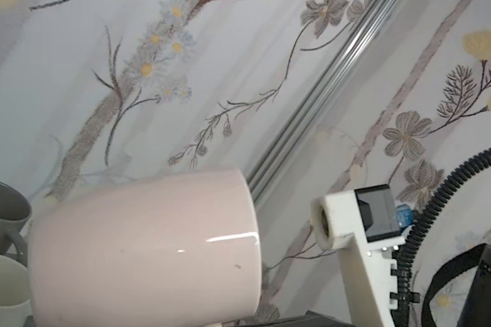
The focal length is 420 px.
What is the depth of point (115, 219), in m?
0.200
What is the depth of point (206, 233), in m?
0.203
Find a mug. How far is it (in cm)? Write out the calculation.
Location: (146, 251)
Opposite edges: (31, 305), (260, 280)
Apparent size = √((260 - 31)² + (305 - 280)²) = 230 px
True size ≈ 10.5 cm
Depth = focal length · true size / apparent size = 420 · 10.5 / 230 = 19.2 cm
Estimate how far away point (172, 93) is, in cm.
73.8
